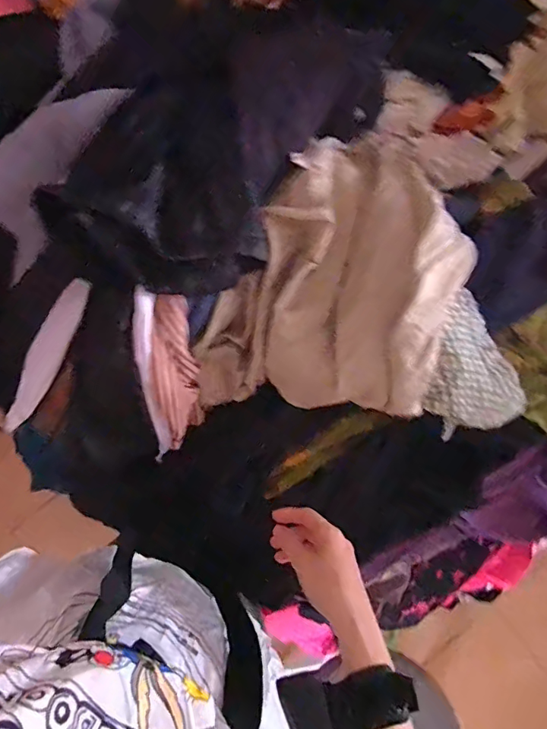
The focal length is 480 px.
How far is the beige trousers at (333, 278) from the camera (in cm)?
54.9
